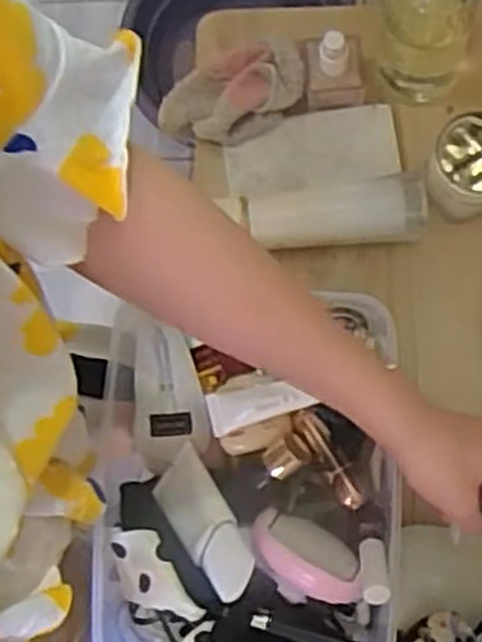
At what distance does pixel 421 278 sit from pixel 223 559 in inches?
10.50

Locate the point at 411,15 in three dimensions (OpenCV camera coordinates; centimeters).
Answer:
(11.4, -20.5, 57.0)

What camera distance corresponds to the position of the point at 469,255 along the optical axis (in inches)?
26.01

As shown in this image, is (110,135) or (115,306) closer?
(110,135)

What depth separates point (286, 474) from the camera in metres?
0.59

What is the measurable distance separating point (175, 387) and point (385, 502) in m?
0.17

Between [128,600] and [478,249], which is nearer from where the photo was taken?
[128,600]

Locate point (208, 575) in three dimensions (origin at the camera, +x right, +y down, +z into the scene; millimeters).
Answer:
(-21, 167, 563)

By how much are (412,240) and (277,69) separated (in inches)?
6.75

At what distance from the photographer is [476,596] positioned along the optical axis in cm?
60.1

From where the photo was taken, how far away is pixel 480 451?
0.50 m

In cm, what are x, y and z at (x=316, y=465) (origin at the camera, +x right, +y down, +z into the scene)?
(5.2, 10.0, 58.5)

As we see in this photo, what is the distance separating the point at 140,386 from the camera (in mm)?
619

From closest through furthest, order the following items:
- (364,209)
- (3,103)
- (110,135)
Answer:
1. (3,103)
2. (110,135)
3. (364,209)

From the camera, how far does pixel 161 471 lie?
629mm

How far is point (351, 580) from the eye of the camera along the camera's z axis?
0.56 metres

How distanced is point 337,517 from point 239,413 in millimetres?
101

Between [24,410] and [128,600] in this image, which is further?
[128,600]

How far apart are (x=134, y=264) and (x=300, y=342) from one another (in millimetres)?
96

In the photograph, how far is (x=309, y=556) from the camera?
0.57 metres

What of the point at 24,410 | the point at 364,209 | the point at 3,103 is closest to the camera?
the point at 3,103

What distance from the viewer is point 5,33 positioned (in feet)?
0.97

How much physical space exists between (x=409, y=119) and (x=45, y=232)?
41.9cm
